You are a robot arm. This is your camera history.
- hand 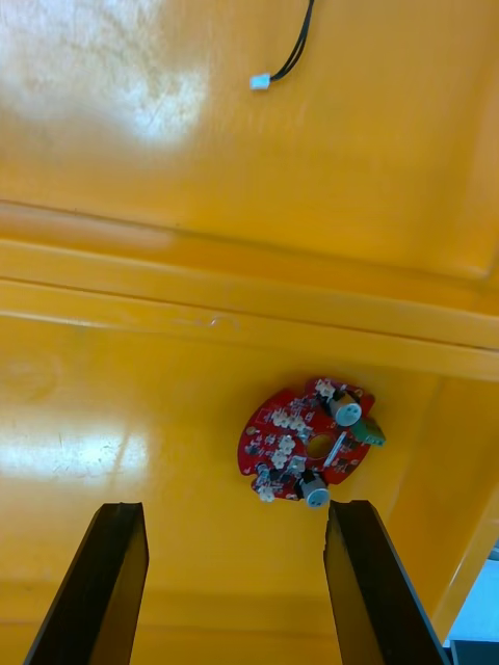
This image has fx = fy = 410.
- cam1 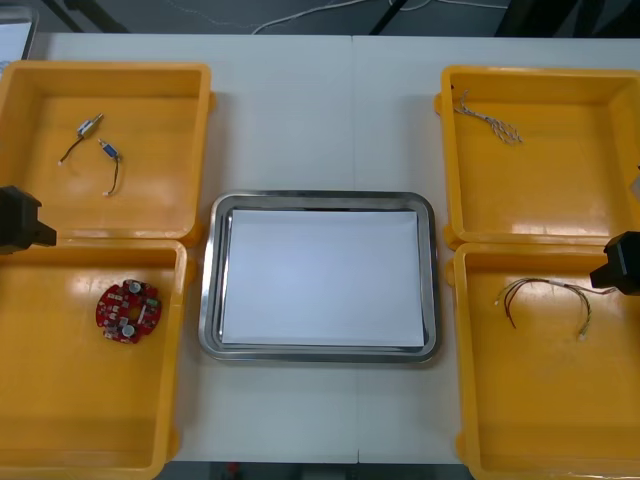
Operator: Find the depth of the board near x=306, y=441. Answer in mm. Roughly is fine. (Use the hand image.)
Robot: 252 millimeters
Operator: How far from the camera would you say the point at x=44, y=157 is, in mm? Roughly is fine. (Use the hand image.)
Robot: 198 millimeters
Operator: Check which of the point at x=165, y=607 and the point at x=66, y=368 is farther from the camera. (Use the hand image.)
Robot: the point at x=165, y=607
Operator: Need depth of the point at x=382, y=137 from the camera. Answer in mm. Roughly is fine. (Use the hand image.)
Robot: 207 millimeters
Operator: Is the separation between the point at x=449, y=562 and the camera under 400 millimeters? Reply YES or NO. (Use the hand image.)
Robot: YES
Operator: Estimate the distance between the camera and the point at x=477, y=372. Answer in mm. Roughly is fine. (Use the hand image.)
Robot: 184 millimeters
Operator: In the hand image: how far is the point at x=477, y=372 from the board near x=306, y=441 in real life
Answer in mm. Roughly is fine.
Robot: 108 millimeters
